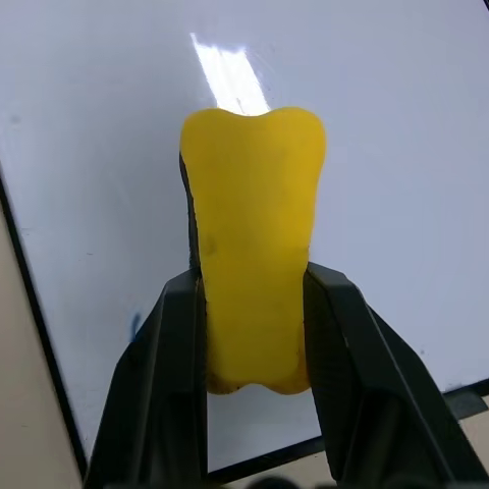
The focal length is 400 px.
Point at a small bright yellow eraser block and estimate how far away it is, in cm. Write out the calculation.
Location: (252, 167)
Edges: (253, 117), (253, 382)
Apparent size = 382 − 117 = 265 px
True size ≈ 5.9 cm
Distance from the camera = focal length × true size ÷ apparent size = 400 × 5.9 ÷ 265 = 8.9 cm
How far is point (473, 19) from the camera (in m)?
0.164
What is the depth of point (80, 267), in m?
0.151
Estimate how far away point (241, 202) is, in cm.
8.9
